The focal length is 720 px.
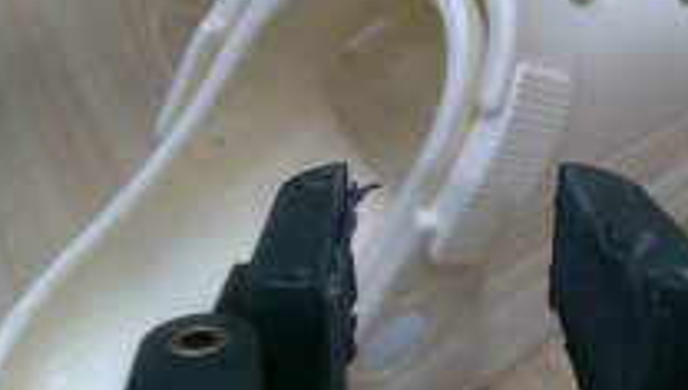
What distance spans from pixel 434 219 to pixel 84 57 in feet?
0.780

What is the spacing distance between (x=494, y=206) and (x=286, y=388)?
0.225ft

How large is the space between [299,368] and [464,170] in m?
0.064

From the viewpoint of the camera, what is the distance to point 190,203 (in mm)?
202

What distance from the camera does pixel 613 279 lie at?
79 millimetres

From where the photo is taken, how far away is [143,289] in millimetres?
198

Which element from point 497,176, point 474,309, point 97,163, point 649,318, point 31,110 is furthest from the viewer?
point 31,110

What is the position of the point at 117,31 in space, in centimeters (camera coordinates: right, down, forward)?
(-9.9, -7.2, 32.1)

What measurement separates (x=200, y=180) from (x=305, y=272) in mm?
132

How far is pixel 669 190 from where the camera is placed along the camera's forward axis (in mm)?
166

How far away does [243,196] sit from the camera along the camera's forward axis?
0.205m

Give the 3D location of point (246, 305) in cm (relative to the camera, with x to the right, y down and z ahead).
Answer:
(-1.0, 1.1, 7.3)

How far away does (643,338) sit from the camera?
73mm

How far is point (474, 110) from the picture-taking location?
0.412 feet

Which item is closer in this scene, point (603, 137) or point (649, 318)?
point (649, 318)

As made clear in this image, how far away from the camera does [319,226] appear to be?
83 millimetres

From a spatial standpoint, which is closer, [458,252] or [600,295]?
[600,295]

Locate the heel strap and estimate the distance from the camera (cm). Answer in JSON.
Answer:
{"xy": [491, 87], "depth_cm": 12.2}
